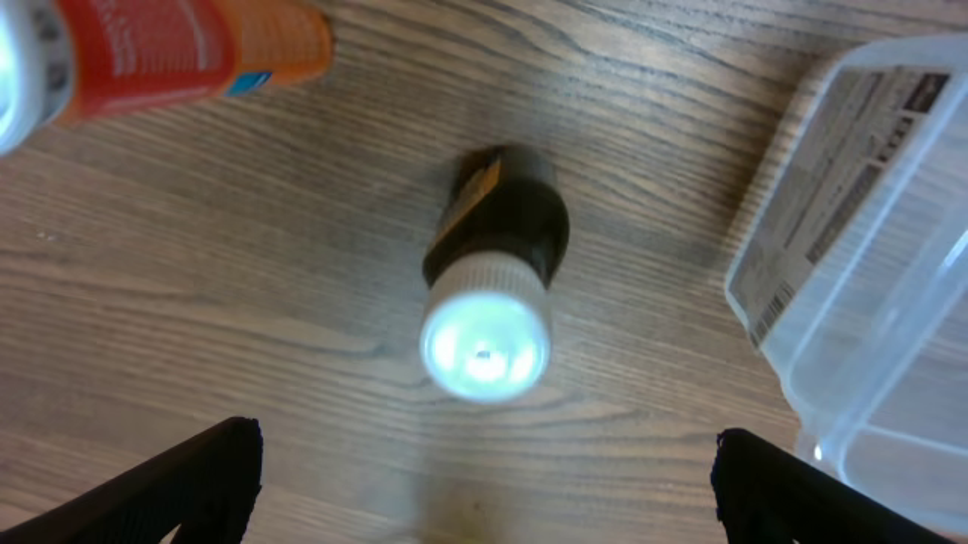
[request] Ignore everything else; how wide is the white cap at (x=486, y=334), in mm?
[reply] 27 millimetres.
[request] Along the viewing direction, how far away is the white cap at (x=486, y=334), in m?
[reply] 0.102 metres.
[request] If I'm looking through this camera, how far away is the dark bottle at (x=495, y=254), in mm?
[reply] 110 millimetres.
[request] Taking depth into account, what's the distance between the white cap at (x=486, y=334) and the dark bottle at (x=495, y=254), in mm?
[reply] 19 millimetres.
